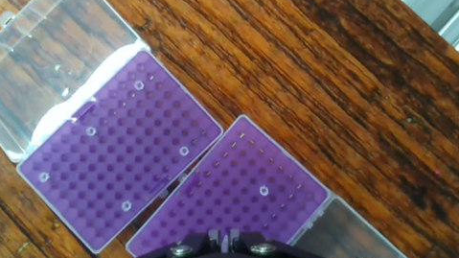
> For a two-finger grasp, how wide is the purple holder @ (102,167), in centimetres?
8.0 cm
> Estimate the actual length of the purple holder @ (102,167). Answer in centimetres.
12.2 cm
